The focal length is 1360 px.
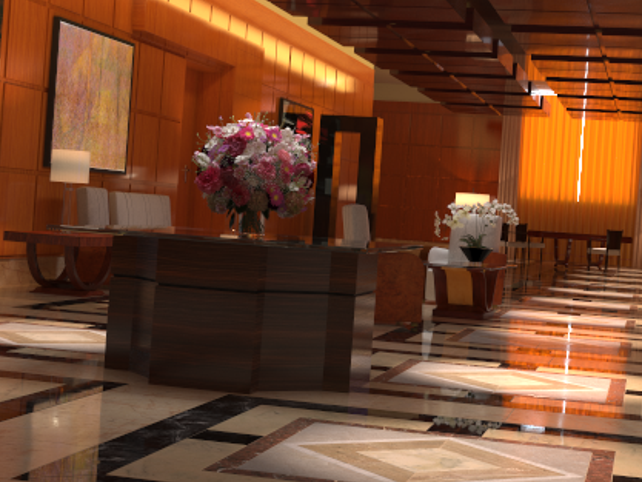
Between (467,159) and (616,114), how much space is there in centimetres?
615

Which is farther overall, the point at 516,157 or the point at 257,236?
the point at 516,157

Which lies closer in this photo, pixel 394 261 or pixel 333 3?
pixel 394 261

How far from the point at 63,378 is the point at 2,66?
19.9 feet

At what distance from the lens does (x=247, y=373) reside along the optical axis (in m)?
6.56

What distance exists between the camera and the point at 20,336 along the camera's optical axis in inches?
332

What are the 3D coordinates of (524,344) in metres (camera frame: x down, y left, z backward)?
(0.77, -1.53, -10.28)

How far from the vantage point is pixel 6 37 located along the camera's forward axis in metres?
12.2

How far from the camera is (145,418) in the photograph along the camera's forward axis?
18.6ft

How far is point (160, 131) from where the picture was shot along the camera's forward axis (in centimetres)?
1612

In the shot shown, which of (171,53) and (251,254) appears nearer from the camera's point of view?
(251,254)

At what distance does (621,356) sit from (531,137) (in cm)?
2419

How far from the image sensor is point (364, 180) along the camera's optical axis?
74.9 ft

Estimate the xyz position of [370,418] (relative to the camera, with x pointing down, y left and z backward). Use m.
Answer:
(0.79, -0.22, -6.09)

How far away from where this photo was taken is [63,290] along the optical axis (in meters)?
12.0

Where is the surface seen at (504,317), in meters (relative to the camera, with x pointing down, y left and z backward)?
(0.72, -1.73, -12.89)

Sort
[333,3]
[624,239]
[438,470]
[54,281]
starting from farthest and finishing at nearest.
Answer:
[624,239] > [333,3] > [54,281] > [438,470]

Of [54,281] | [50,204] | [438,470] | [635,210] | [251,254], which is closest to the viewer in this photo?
[438,470]

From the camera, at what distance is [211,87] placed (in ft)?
60.2

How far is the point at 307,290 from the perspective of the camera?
6.81 meters

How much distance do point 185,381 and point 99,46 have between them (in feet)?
26.4

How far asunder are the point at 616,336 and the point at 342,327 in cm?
534

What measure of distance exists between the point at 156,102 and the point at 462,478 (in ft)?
38.0
